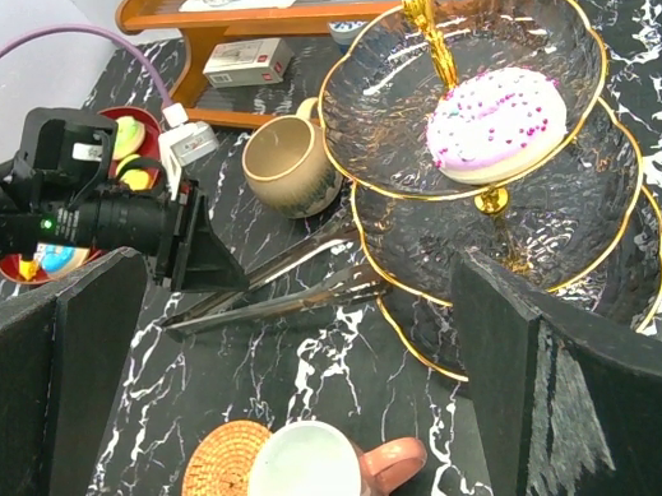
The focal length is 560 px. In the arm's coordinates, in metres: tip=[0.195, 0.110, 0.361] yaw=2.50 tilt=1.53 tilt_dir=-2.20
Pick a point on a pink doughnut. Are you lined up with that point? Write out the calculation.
Pink doughnut: pixel (495, 120)
Spot straight below the gripper: (509, 480)
Gap right in the image: about 0.060 m (measured parallel to the ground, though from here the point appears left of the landing spot)
Gap up in the image: about 0.107 m
Image right, in the arm's axes = (cos(yaw), sin(yaw)) = (cos(2.50), sin(2.50)) = (-0.801, 0.598)
Image up, in the arm's axes = (-sin(yaw), cos(yaw)) = (-0.598, -0.801)
Move = gap right * image right + gap up * image up = 0.060 * (-0.801, 0.598) + 0.107 * (-0.598, -0.801) = (-0.112, -0.050) m
Goal = tip + move = (0.195, 0.110) + (-0.112, -0.050) = (0.083, 0.060) m
Distance to move = sqrt((-0.112)^2 + (-0.050)^2) = 0.123 m
Lined up (within 0.02 m)? 0.123 >= 0.02, so no
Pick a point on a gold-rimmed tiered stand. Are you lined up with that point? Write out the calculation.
Gold-rimmed tiered stand: pixel (546, 228)
Spot straight below the gripper: (509, 480)
Gap right in the image: about 0.072 m
Gap up in the image: about 0.127 m
Image right, in the arm's axes = (cos(yaw), sin(yaw)) = (cos(2.50), sin(2.50)) = (-0.801, 0.598)
Image up, in the arm's axes = (-sin(yaw), cos(yaw)) = (-0.598, -0.801)
Move = gap right * image right + gap up * image up = 0.072 * (-0.801, 0.598) + 0.127 * (-0.598, -0.801) = (-0.134, -0.059) m
Goal = tip + move = (0.195, 0.110) + (-0.134, -0.059) = (0.061, 0.051) m
Distance to move = sqrt((-0.134)^2 + (-0.059)^2) = 0.146 m
Lined up (within 0.02 m)? 0.146 >= 0.02, so no
